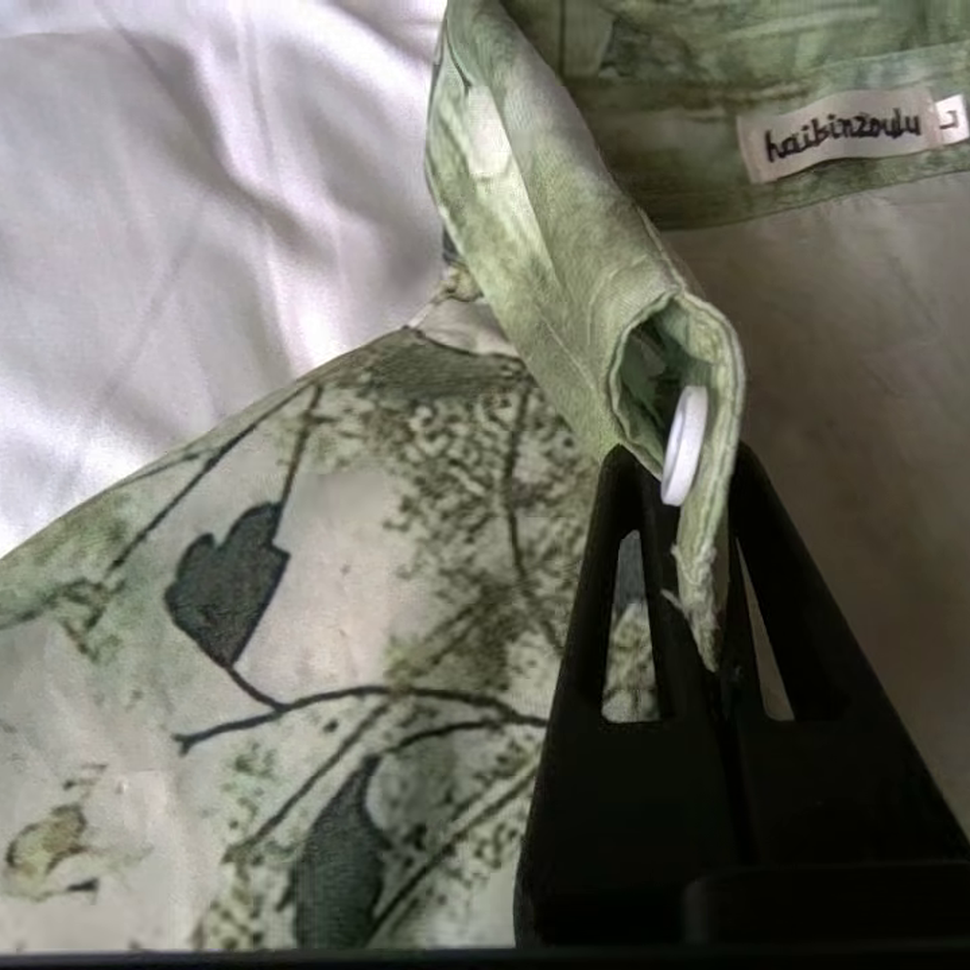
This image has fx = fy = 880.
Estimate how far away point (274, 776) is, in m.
0.119
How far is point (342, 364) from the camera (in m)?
0.152
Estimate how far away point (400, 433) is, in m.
0.144
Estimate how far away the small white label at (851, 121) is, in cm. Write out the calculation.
Physical size: about 1.6 cm
Endpoints: (846, 92), (859, 158)
Apparent size = sqrt((859 - 846)^2 + (158 - 92)^2) = 67 px
Distance from the camera = focal length * physical size / apparent size = 880 * 1.6 / 67 = 21.0 cm
